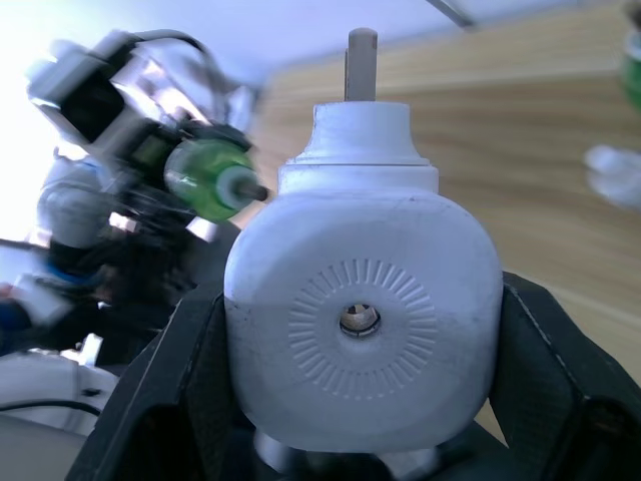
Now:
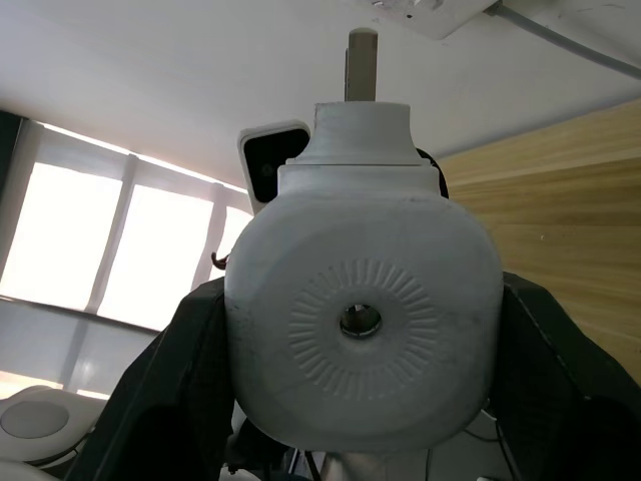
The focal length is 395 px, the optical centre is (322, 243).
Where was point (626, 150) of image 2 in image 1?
[441, 81]
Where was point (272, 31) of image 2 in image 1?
out of view
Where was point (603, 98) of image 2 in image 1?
[435, 31]
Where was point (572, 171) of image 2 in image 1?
[404, 95]
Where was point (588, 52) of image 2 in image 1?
out of view
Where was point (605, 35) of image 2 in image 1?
out of view
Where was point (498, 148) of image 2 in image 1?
hidden
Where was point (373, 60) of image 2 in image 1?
on the gripper
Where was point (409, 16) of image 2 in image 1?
out of view
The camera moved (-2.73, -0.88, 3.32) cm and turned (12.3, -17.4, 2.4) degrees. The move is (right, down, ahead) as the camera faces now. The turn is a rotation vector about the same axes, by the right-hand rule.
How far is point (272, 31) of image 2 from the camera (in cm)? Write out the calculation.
Match in image 1: out of view, so can't triangulate
Estimated depth ≈ 43.2 cm
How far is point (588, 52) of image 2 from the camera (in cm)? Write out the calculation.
Match in image 1: out of view, so can't triangulate
Estimated depth ≈ 30.3 cm
